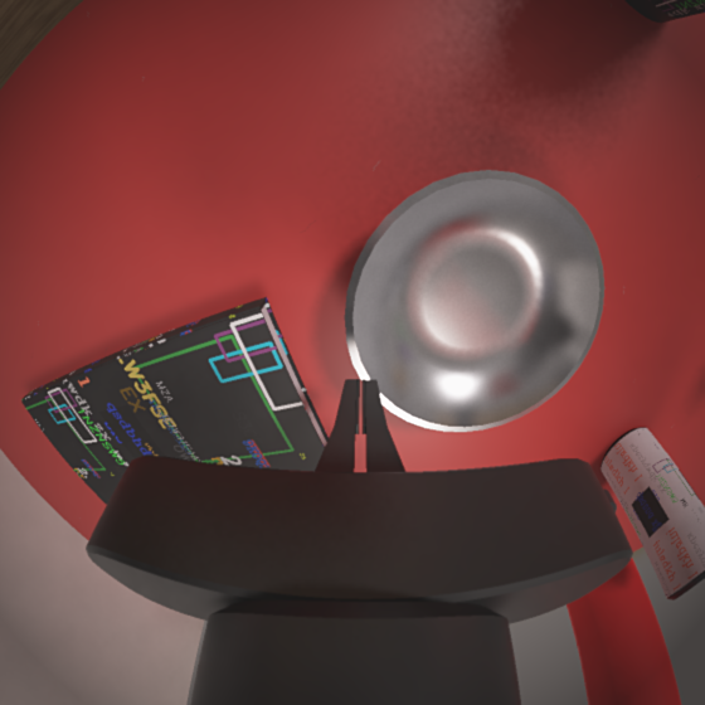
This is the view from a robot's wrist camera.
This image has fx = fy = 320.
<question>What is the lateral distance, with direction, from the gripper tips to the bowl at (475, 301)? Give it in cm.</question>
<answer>5.0 centimetres right</answer>
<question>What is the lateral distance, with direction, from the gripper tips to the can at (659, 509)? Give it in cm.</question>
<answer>19.9 centimetres right</answer>
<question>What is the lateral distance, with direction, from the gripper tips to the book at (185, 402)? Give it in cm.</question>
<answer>9.1 centimetres left</answer>
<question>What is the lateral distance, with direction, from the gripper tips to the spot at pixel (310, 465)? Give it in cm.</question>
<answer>2.7 centimetres left</answer>
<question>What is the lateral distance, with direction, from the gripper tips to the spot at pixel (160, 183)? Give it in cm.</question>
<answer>8.8 centimetres left</answer>
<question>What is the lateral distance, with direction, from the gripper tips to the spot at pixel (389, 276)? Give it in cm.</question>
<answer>1.1 centimetres right</answer>
